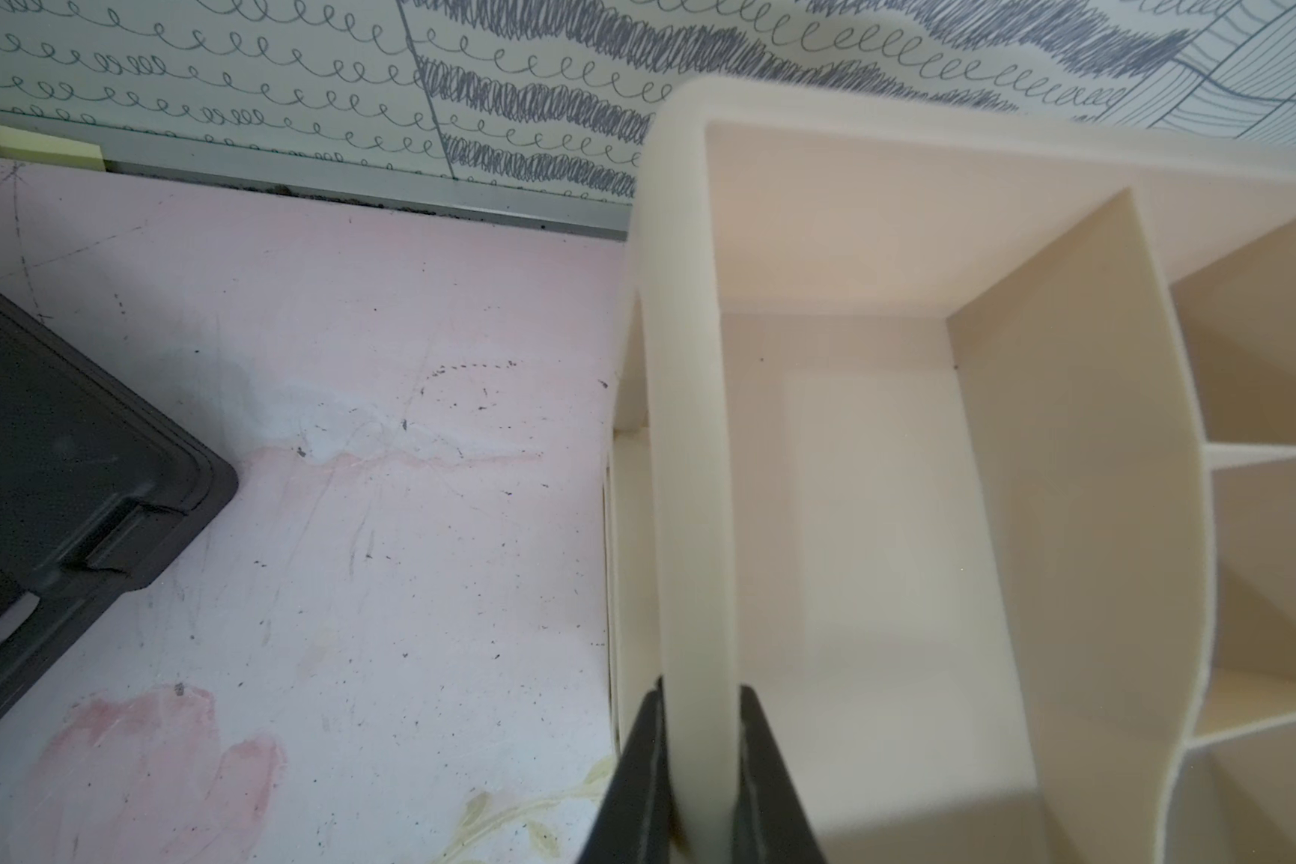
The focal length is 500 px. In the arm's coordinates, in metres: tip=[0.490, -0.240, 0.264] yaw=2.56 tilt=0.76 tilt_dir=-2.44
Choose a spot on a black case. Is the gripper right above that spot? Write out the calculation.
Black case: at (107, 488)
Spot straight below the gripper: (699, 719)
Gap right in the picture ≈ -0.225 m
Gap up in the picture ≈ 0.059 m
Picture right, in the arm's axes = (cos(yaw), sin(yaw)) = (cos(2.56), sin(2.56)) = (-0.836, 0.549)
Picture up, in the arm's axes = (-sin(yaw), cos(yaw)) = (-0.549, -0.836)
Move = gap right · picture right + gap up · picture up = -0.225 · (-0.836, 0.549) + 0.059 · (-0.549, -0.836) = (0.156, -0.173) m
Target = tip + move = (0.490, -0.240) + (0.156, -0.173) = (0.646, -0.413) m
Distance to move = √(0.156² + (-0.173)²) = 0.233 m
Lined up (within 0.02 m)? 0.233 ≥ 0.02, so no
